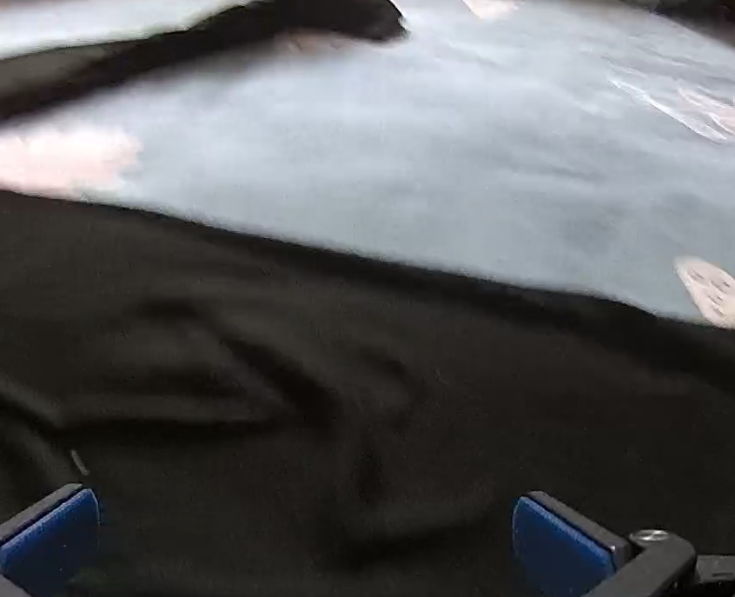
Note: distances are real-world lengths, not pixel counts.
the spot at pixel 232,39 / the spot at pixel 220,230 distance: 297 mm
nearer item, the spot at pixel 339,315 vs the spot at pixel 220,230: the spot at pixel 339,315
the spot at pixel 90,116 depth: 384 mm
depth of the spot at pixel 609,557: 89 mm
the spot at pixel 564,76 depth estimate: 478 mm
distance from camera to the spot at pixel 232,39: 486 mm
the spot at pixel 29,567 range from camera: 87 mm
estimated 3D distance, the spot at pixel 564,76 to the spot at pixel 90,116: 357 mm
